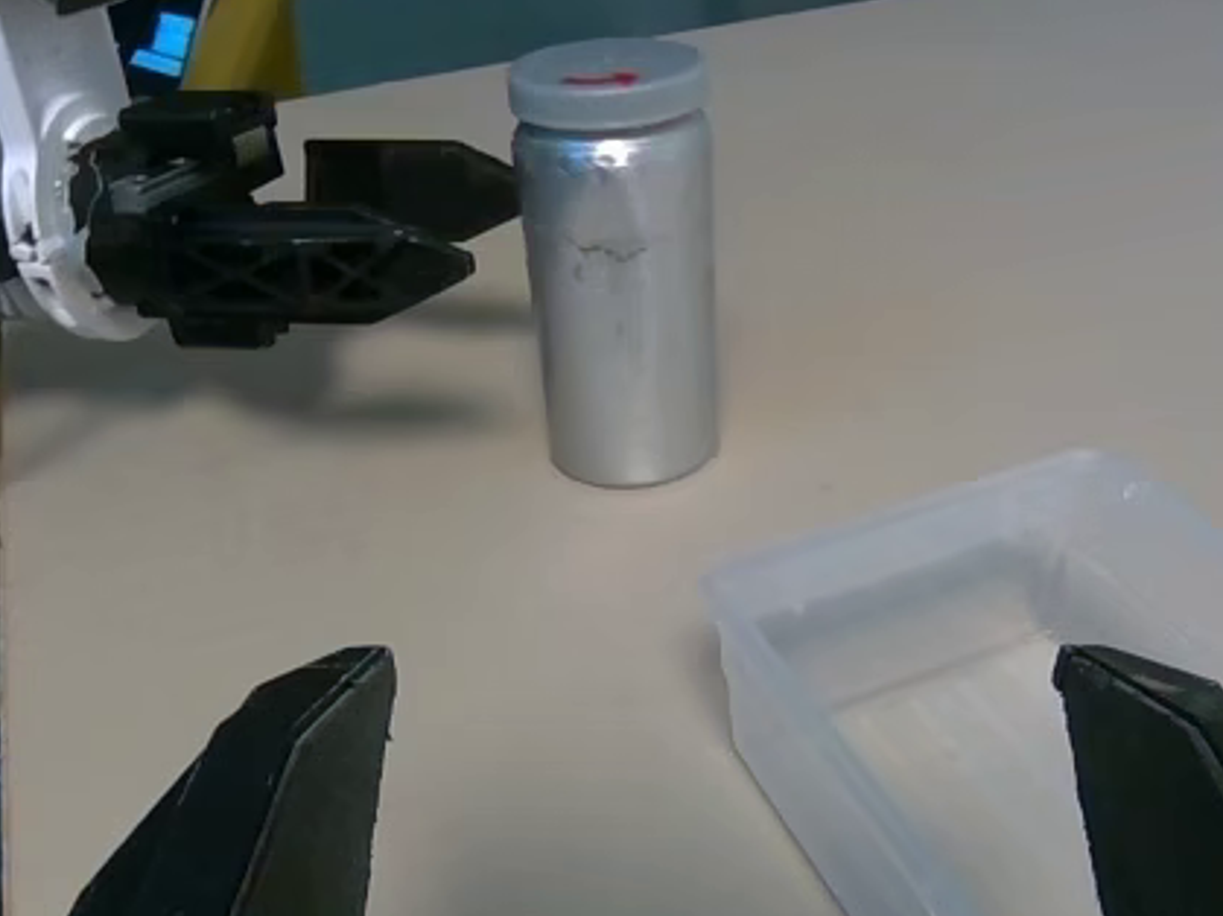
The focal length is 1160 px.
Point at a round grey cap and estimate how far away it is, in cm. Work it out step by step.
Location: (602, 83)
Edge pixels: (509, 84), (704, 84)
Size in pixels = 704 - 509 = 195 px
Physical size: about 5.0 cm
Distance from the camera = focal length * physical size / size in pixels = 1160 * 5.0 / 195 = 29.7 cm
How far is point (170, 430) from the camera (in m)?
0.410
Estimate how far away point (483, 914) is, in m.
0.233
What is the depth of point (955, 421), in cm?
36.7
